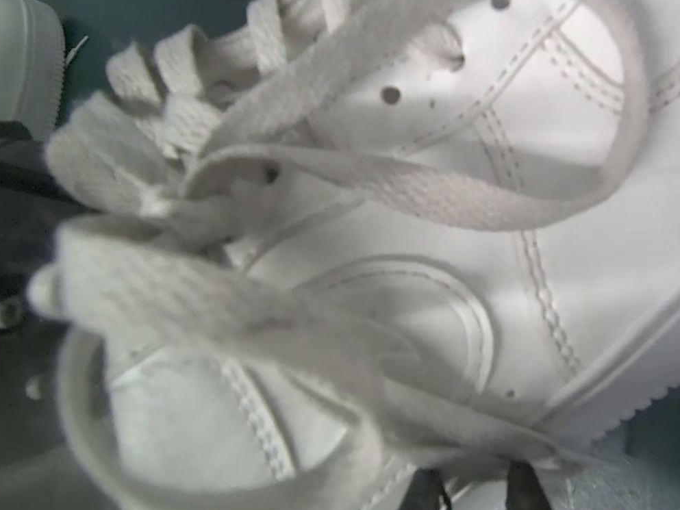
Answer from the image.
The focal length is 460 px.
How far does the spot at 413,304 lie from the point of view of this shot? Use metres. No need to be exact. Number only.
0.09

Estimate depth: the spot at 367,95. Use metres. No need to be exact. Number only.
0.09

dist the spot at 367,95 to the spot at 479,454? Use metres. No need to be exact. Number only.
0.07

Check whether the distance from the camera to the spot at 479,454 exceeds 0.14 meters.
No.

